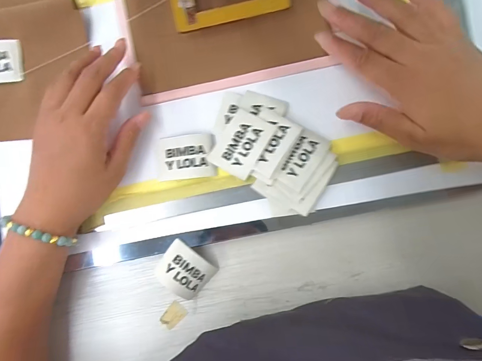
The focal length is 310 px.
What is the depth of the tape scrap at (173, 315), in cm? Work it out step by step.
Edge pixels: (182, 304), (163, 325)
Actual size ≈ 2.7 cm
Size in the image = √((182 - 163)² + (325 - 304)²) = 28 px
Depth = focal length × actual size / size in the image = 310 × 2.7 / 28 = 29.9 cm
